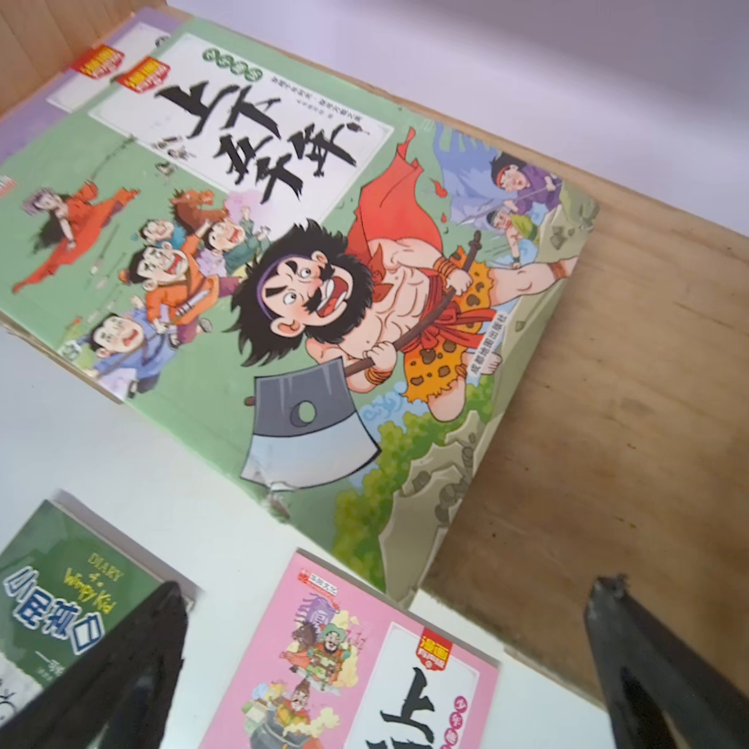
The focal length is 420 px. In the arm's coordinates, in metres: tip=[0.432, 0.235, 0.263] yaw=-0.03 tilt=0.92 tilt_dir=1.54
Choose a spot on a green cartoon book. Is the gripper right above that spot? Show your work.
Green cartoon book: at (248, 291)
Where the gripper would land: (385, 601)
Gap right in the picture ~ -0.053 m
Gap up in the picture ~ 0.100 m
Picture right, in the arm's axes = (cos(yaw), sin(yaw)) = (cos(-0.03), sin(-0.03)) = (1.000, -0.030)
Picture up, in the arm's axes = (-sin(yaw), cos(yaw)) = (0.030, 1.000)
Move = gap right * picture right + gap up * picture up = -0.053 * (1.000, -0.030) + 0.100 * (0.030, 1.000) = (-0.050, 0.102) m
New position = tip + move = (0.432, 0.235) + (-0.050, 0.102) = (0.382, 0.337) m
Length of the move = sqrt((-0.050)**2 + 0.102**2) = 0.114 m
Lined up (within 0.02 m)? 0.114 >= 0.02, so no
